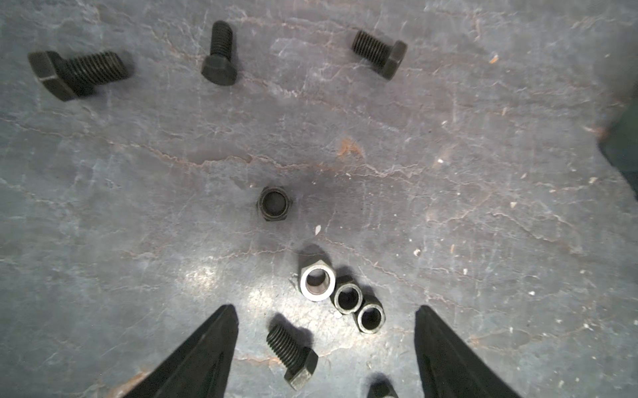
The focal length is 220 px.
Input: Depth estimate for the short black screw @ (291, 357), please. Answer in a sentence.
Output: Seen from the camera, the short black screw @ (291, 357) lies at a depth of 14.3 cm.
Input: Can you tell how far the lone black nut @ (275, 203) is from the camera? Answer in a sentence.
Output: The lone black nut @ (275, 203) is at a depth of 15.0 cm.
Input: Judge whether the surface at (515, 158) lies more than 30 cm away from the camera. True or false?
Output: false
Input: How far off is the silver nut @ (317, 282) from whoever took this picture? Answer in a sentence.
Output: Along the camera's viewing axis, the silver nut @ (317, 282) is 15.9 cm out.
Input: How much is the distance from the silver nut @ (317, 282) to the lone black nut @ (275, 203)? Answer in a sentence.
Output: A straight line from the silver nut @ (317, 282) to the lone black nut @ (275, 203) would be 6.1 cm long.
Input: How far away does the surface at (203, 237) sit from the point where this was shot? Answer in a sentence.
Output: Seen from the camera, the surface at (203, 237) lies at a depth of 14.5 cm.
Input: camera to the surface at (130, 188) longer than camera to the surface at (537, 71)? True or false?
Output: false
